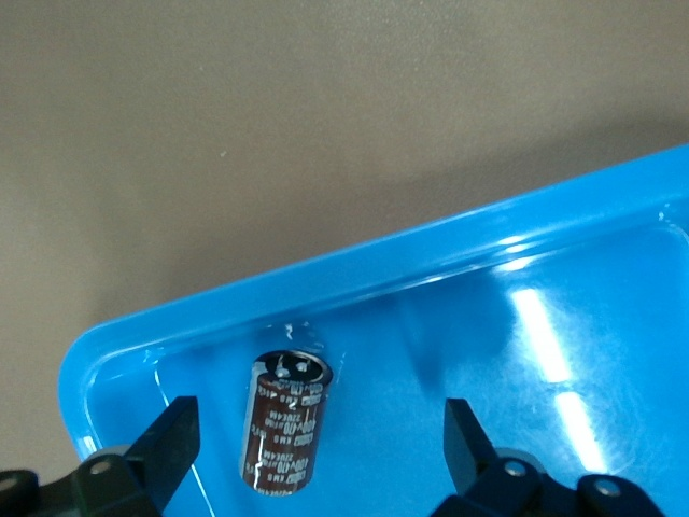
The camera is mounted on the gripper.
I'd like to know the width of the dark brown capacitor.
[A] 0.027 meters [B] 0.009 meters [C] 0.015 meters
A
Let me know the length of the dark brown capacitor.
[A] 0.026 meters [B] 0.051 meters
B
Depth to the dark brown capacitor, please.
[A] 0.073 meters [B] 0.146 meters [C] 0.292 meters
B
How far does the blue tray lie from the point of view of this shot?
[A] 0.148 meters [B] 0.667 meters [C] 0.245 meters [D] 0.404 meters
A
